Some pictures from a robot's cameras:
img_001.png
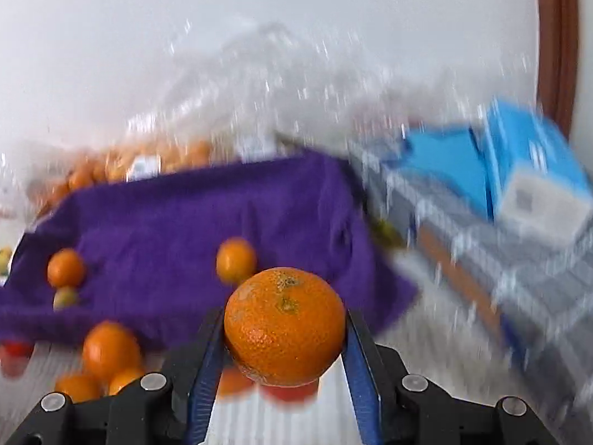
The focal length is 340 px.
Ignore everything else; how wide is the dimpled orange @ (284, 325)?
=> 1.6 inches
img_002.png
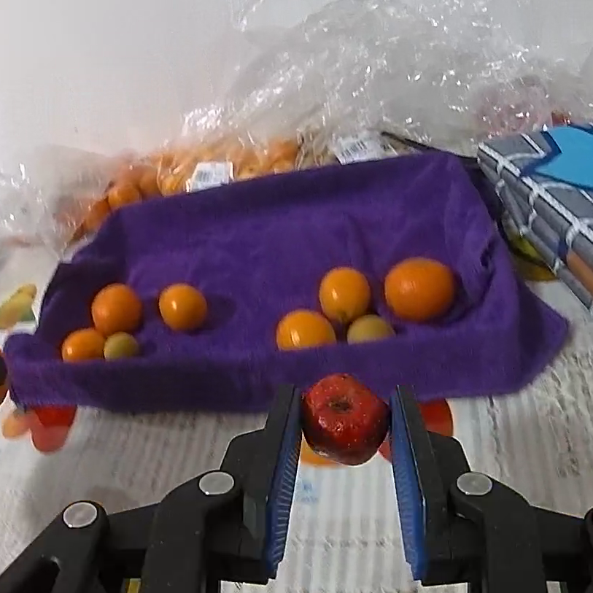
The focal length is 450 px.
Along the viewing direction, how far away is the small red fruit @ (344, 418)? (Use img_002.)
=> 4.2 inches
